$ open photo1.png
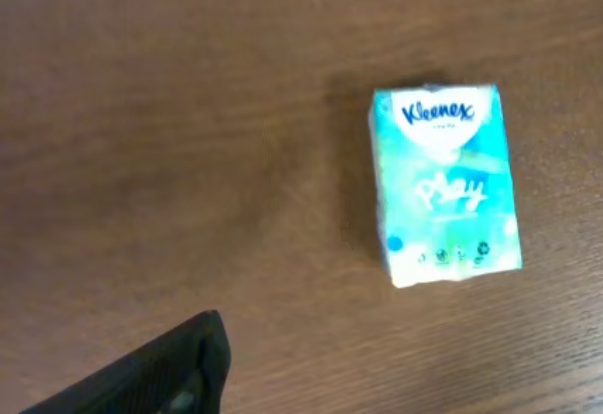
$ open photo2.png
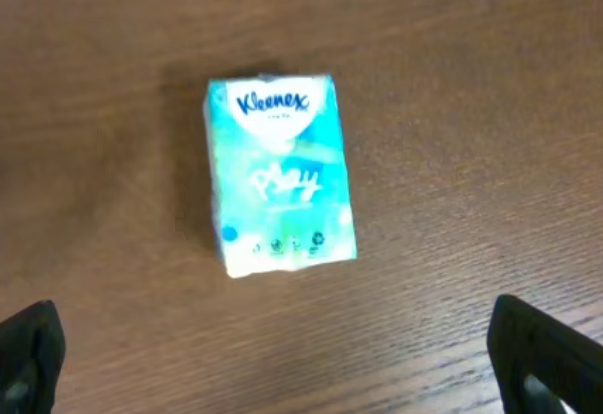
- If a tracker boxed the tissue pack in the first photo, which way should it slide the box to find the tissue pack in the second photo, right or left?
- Left.
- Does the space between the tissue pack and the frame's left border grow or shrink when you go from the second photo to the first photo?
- Grow.
